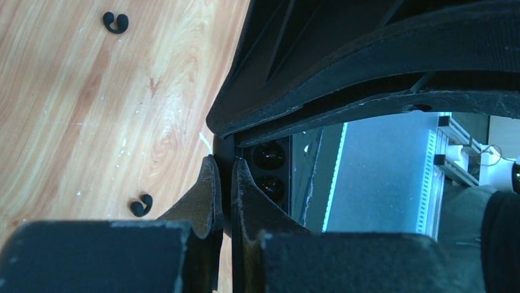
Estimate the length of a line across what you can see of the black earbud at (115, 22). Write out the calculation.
Actual size ~ 2.7 cm
Endpoints: (103, 21), (128, 25)
Size in pixels = sqrt((128 - 103)**2 + (25 - 21)**2) = 25 px
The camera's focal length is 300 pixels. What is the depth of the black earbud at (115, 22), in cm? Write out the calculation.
Distance = focal length * actual size / size in pixels = 300 * 2.7 / 25 = 32.4 cm
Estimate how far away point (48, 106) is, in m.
0.30
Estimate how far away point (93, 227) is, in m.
0.04
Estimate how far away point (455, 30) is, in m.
0.06
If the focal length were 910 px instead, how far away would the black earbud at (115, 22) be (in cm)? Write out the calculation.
Distance = focal length * actual size / size in pixels = 910 * 2.7 / 25 = 98.3 cm
